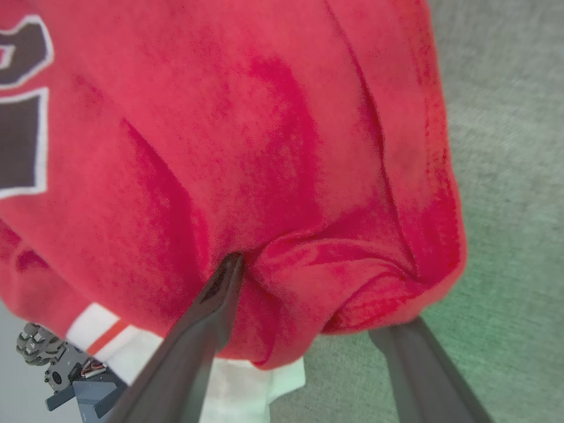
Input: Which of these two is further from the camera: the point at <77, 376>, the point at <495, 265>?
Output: the point at <77, 376>
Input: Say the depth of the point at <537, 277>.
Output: 0.080m
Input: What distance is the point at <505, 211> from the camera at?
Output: 0.080m
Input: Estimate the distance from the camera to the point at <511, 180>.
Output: 0.079m
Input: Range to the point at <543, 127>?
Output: 0.075m
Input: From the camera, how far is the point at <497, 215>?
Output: 0.081m
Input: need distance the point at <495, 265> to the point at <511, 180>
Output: 0.025m
